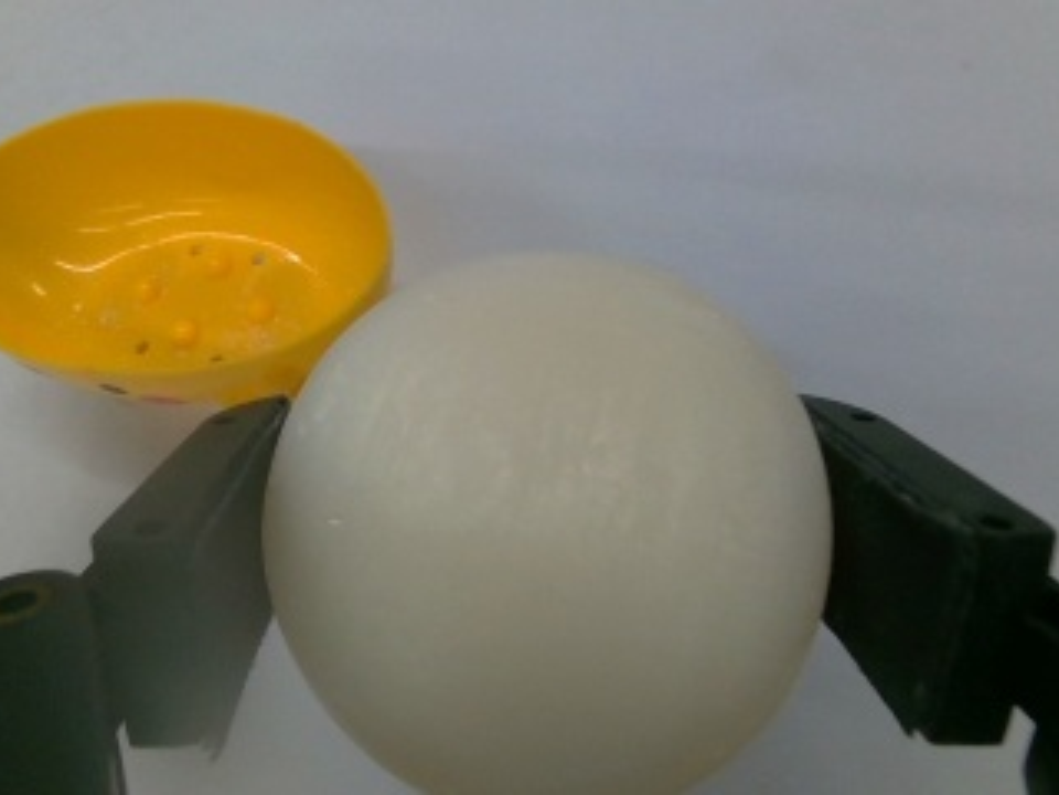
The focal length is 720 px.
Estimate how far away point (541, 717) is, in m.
0.071
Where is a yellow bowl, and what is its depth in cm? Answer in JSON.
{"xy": [153, 246], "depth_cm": 19.8}
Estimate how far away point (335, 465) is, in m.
0.077
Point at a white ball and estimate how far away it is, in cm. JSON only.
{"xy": [547, 518], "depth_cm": 7.1}
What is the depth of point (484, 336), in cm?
7.9
